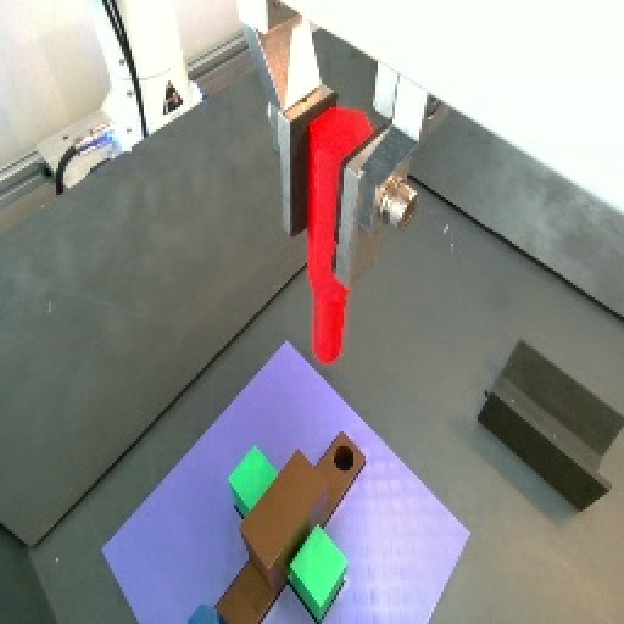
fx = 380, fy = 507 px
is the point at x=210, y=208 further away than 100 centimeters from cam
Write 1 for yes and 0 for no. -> 0
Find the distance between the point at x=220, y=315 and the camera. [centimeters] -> 48.0 centimeters
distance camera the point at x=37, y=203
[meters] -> 0.714 meters
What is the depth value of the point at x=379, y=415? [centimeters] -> 44.6 centimeters
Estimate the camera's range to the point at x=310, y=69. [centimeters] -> 13.4 centimeters
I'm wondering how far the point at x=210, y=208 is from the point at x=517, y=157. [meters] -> 0.437 meters
